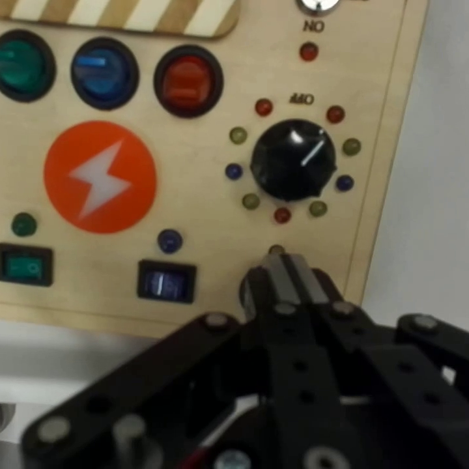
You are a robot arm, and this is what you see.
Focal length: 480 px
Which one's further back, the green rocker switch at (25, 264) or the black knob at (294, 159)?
the green rocker switch

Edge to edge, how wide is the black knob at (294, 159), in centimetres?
approximately 2.6 cm

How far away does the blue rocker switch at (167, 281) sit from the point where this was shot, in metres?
approximately 0.175 m

